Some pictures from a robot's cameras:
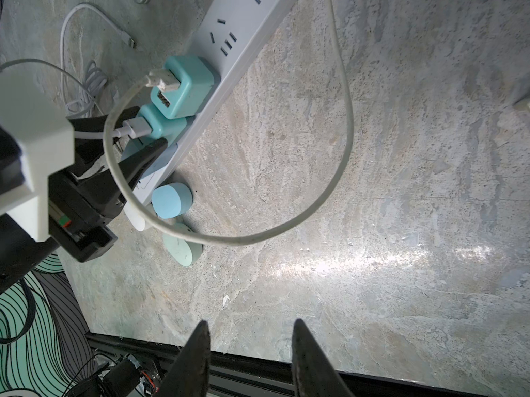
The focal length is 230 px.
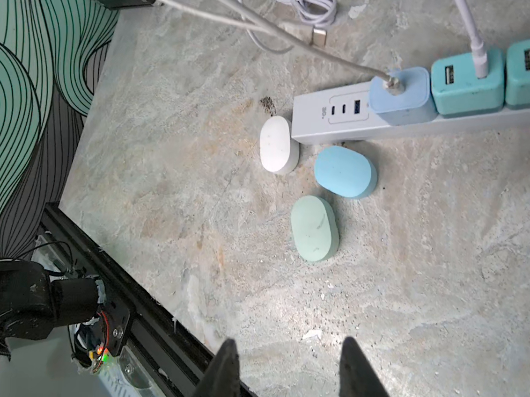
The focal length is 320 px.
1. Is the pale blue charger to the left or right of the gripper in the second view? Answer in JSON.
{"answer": "right"}
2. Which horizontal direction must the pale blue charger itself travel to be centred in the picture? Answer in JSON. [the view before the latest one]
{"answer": "right"}
